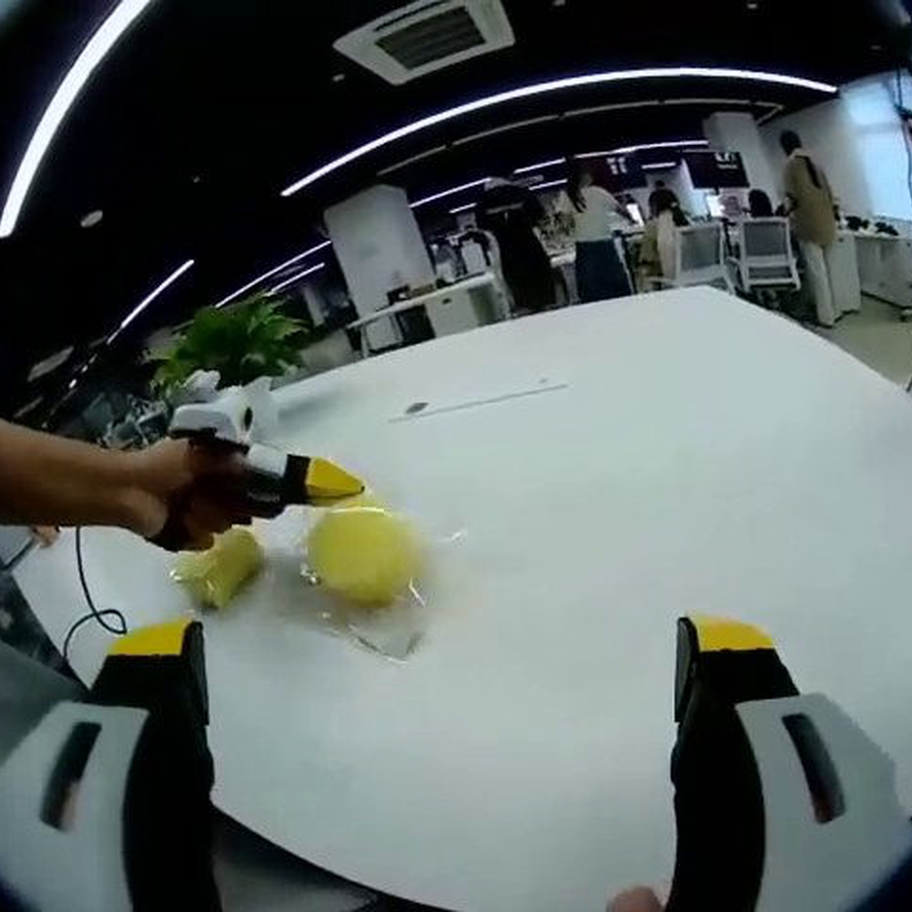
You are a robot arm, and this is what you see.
Q1. is the round yellow silicone block at x=363, y=551 thinner than 3.5 centimetres across
(Y/N)
A1. N

Q2. Estimate the distance from the camera to the round yellow silicone block at x=363, y=551. Answer in centimetres.
A2. 28.4 centimetres

